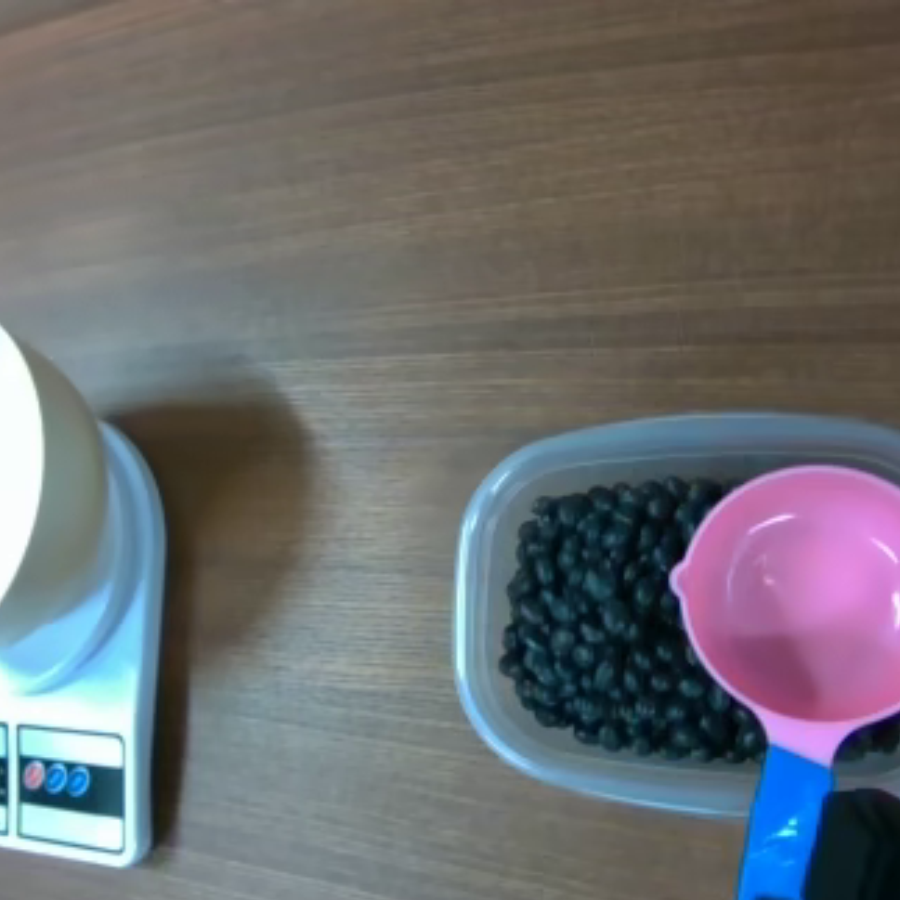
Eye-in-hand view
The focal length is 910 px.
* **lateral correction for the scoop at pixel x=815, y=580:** right
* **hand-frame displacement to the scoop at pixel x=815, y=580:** 12.7 cm right, then 6.7 cm down, then 17.2 cm forward
